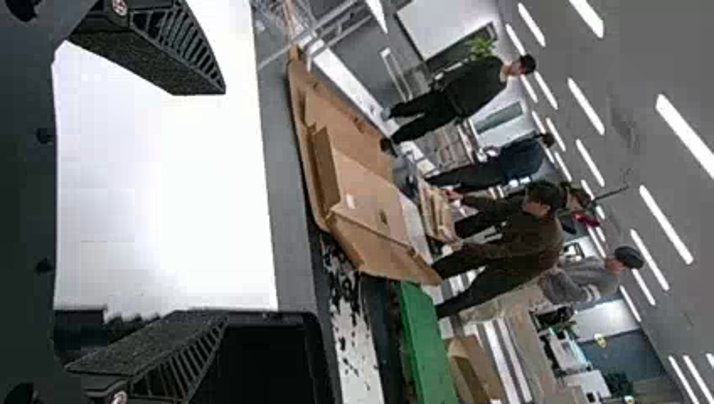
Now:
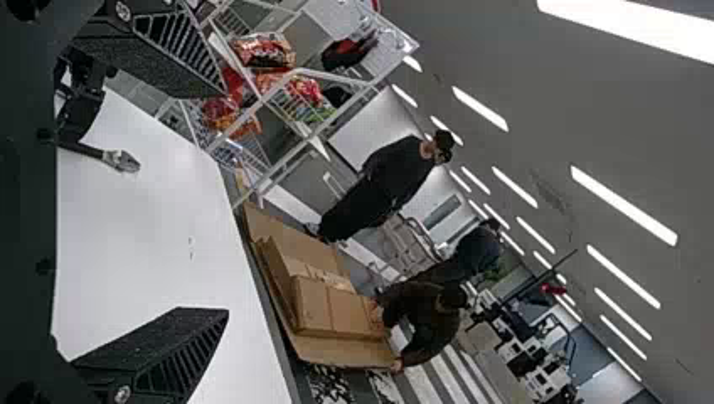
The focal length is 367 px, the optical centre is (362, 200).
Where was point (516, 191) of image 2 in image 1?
[586, 110]
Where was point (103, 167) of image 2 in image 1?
out of view
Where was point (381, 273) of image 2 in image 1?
[416, 164]
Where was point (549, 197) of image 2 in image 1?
[620, 126]
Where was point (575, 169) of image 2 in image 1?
[663, 100]
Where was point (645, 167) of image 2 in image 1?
out of view
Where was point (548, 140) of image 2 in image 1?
[645, 58]
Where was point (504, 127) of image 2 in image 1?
[599, 32]
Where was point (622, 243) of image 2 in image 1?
[681, 192]
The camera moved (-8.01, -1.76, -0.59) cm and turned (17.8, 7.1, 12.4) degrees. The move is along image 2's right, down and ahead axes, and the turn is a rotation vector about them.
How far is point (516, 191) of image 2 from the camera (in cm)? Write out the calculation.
In image 1: (586, 110)
Lens distortion: small
With the camera's turn undone = (586, 110) rotated by (-17.8, -7.1, -12.4) degrees = (510, 190)
Shift in x = 510 − 516 = -6 px, too small to triangulate
Estimated depth ≈ 654.7 cm
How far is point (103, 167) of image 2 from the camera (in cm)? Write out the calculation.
In image 1: out of view, so can't triangulate
Estimated depth ≈ 57.6 cm
